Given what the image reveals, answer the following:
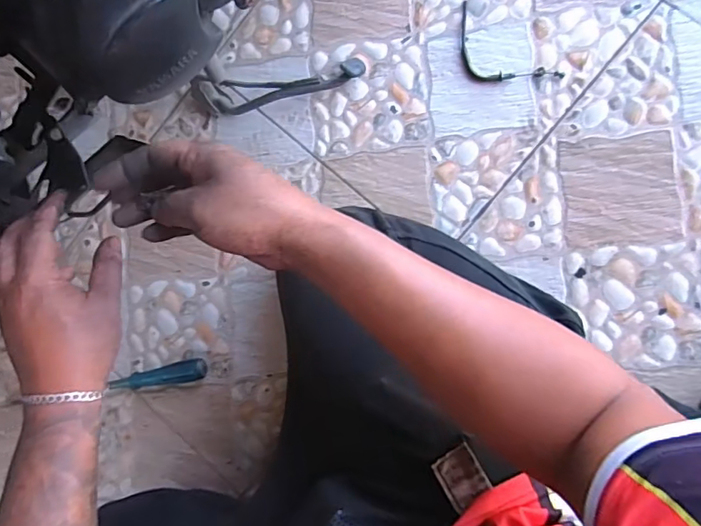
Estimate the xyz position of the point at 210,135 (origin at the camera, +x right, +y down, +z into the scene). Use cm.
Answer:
(-19.1, -17.6, 65.8)

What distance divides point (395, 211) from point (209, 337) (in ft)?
0.986

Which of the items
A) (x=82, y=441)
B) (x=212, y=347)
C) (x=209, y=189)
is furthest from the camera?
(x=212, y=347)

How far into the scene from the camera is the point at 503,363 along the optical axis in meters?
0.315

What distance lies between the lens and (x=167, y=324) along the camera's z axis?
0.691 metres

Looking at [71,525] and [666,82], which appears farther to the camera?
[666,82]

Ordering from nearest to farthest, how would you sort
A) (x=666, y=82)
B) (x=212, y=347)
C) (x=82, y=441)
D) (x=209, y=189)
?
(x=209, y=189)
(x=82, y=441)
(x=666, y=82)
(x=212, y=347)

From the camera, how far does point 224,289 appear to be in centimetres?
67.1

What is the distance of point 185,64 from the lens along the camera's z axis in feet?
1.152

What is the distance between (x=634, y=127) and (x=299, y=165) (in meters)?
0.407

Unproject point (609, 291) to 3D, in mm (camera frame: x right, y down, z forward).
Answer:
(304, 29, 608)

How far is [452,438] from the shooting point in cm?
41.1

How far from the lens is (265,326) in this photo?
67.3 cm

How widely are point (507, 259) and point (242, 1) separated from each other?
0.426m

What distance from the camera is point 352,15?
2.012ft

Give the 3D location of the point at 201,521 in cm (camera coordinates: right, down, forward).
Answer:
(-16.0, 27.0, 57.2)

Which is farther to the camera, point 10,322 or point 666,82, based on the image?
point 666,82

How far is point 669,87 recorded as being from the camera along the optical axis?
573 millimetres

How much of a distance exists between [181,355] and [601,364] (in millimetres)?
538

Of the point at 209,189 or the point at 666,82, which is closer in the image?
the point at 209,189

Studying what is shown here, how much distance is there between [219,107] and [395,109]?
23.5cm

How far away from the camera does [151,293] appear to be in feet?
2.251

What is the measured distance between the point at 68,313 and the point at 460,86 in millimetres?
487
